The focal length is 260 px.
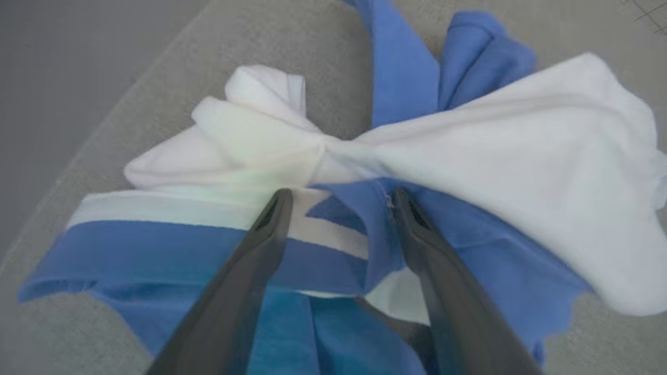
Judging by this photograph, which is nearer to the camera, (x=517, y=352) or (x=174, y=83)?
(x=517, y=352)

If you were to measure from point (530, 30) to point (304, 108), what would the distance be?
141mm

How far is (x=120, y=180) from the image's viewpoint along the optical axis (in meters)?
0.129

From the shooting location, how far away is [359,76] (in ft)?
0.446

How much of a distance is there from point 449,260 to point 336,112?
0.295 feet

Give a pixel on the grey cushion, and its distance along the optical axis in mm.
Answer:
(292, 36), 140 mm

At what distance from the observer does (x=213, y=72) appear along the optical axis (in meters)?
0.136

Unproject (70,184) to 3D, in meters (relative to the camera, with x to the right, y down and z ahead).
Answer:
(-0.142, 0.003, 0.131)

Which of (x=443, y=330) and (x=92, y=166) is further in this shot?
(x=92, y=166)

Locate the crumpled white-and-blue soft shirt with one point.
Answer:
[495, 146]

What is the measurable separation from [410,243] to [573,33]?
174 millimetres

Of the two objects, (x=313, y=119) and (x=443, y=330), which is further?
(x=313, y=119)

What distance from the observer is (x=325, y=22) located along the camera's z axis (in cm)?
14.1

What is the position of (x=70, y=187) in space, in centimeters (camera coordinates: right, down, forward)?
(-14.1, 0.5, 13.1)

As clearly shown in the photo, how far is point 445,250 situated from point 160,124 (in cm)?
14.6

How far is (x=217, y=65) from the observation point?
137 millimetres

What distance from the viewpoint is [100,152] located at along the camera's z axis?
0.133 m

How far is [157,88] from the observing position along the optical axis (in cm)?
13.7

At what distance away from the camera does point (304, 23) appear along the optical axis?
14.1 cm
